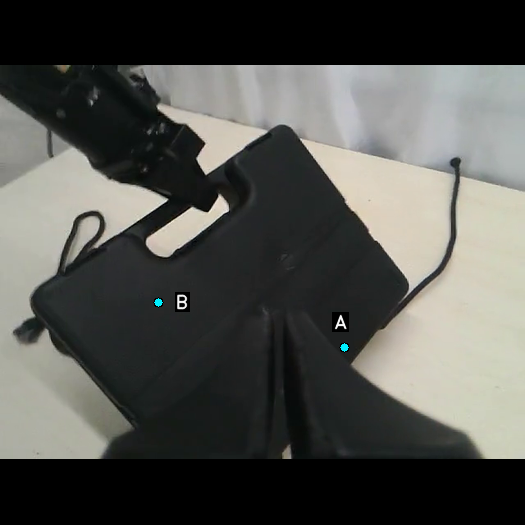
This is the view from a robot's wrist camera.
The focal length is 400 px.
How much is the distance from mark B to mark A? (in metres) About 0.170m apart.
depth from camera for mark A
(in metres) Roughly 0.362m from the viewpoint.
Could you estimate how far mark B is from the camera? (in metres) Mark B sits about 0.293m away.
